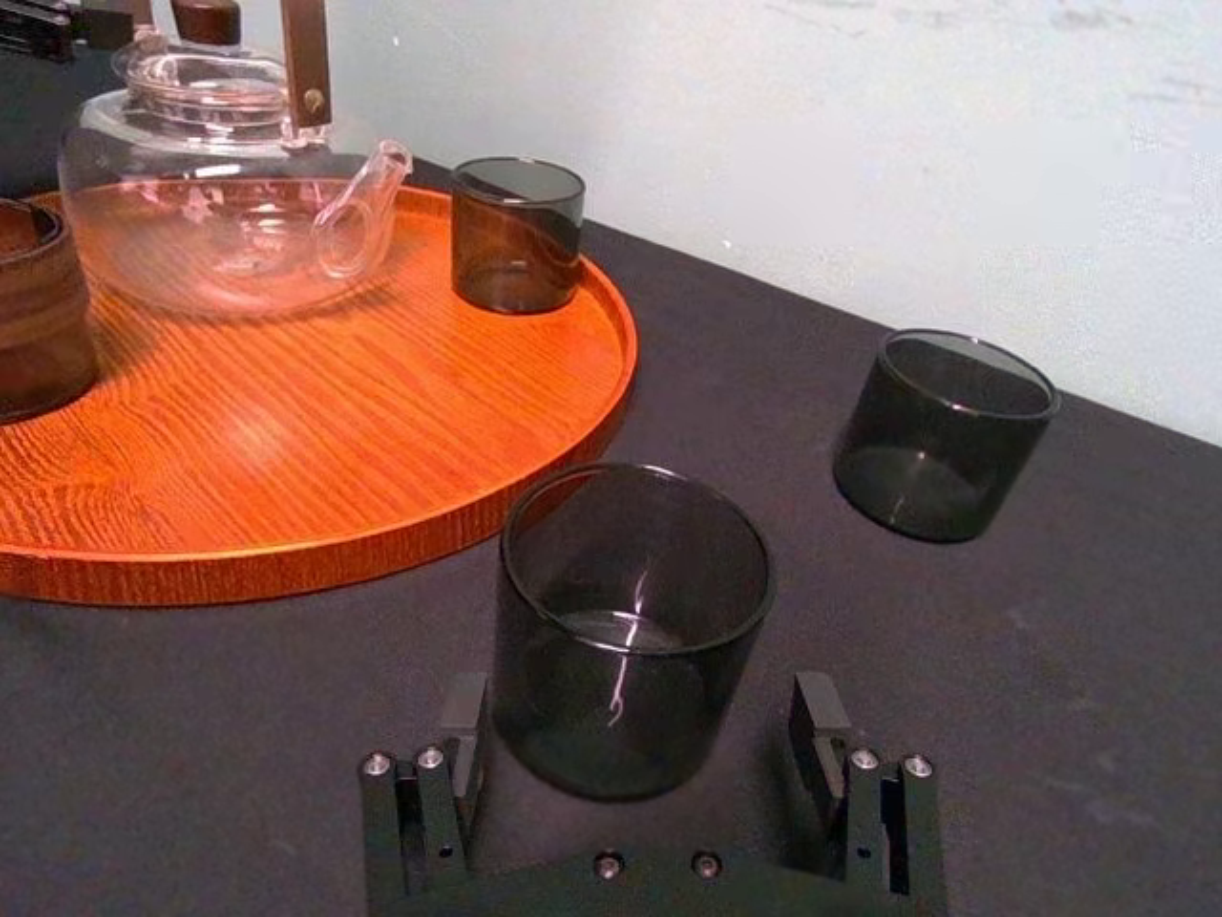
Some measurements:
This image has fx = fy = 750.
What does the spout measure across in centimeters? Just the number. 2.8
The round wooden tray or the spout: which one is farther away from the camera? spout
